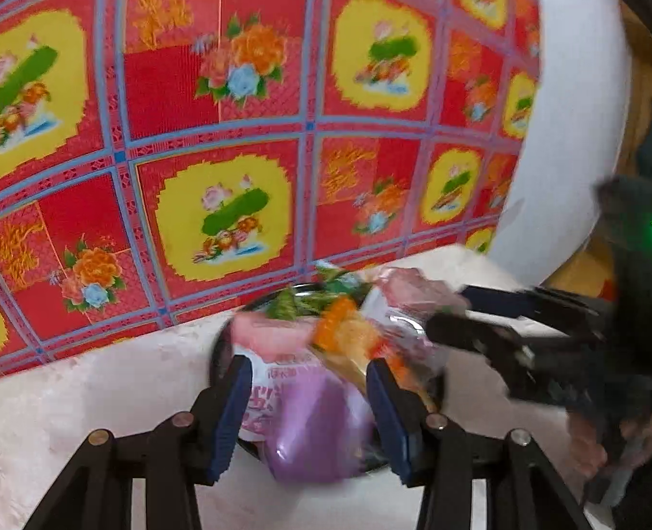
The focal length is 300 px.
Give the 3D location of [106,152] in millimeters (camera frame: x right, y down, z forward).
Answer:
(-144, -79, 146)

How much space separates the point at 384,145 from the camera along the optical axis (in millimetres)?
271

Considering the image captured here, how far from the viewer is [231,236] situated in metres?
0.241

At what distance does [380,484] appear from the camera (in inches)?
5.71

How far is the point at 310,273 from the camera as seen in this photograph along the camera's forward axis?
31.5 centimetres

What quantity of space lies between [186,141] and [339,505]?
25.8 centimetres

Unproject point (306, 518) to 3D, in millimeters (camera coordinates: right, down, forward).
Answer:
(-8, 147, 124)

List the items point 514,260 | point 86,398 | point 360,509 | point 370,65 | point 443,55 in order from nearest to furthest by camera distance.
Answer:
point 360,509 → point 86,398 → point 370,65 → point 443,55 → point 514,260

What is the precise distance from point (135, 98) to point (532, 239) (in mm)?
911

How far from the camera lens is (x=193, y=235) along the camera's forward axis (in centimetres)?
22.1

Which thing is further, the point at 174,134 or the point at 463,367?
the point at 463,367

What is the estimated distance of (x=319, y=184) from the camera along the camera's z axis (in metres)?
0.259

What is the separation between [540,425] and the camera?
174 mm

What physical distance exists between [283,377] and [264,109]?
7.20 inches

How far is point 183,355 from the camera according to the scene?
0.691ft

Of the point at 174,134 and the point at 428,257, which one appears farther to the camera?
the point at 428,257

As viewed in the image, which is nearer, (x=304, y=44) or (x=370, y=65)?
(x=304, y=44)

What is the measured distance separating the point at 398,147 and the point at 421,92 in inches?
2.57

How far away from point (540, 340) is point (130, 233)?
26.8 cm

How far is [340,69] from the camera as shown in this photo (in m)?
0.203

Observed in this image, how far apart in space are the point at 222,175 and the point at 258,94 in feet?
0.221

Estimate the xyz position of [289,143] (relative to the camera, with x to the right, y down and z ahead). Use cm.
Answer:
(-2.8, -9.8, 22.2)

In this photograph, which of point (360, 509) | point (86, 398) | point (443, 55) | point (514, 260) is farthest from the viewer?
point (514, 260)
